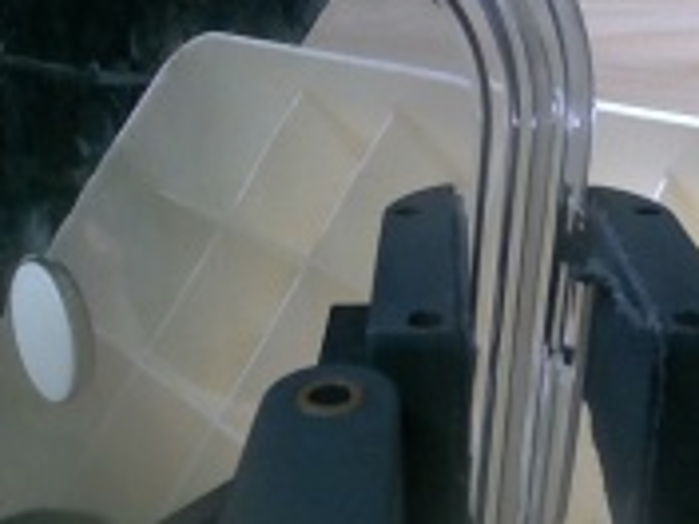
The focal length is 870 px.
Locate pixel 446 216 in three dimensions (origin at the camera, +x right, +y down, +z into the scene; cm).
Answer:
(1.1, -0.5, 9.8)

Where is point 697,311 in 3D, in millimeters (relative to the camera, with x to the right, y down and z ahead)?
(32, 5, 76)

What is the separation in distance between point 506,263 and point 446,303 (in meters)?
0.02

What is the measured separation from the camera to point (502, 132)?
9.4 centimetres

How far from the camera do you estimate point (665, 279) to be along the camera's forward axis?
0.08 m

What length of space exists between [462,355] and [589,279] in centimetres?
2.4

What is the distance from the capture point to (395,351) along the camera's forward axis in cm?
7.6

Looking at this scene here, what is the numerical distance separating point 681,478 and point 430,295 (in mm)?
28

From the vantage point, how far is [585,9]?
34.4 cm

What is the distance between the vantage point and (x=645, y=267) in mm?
85

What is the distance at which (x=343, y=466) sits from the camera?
0.206ft

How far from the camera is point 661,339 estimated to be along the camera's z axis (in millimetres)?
74

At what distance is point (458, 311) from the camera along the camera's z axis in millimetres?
80

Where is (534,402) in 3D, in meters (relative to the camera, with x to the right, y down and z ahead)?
(0.021, 0.016, 0.099)

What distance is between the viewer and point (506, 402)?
0.10 metres
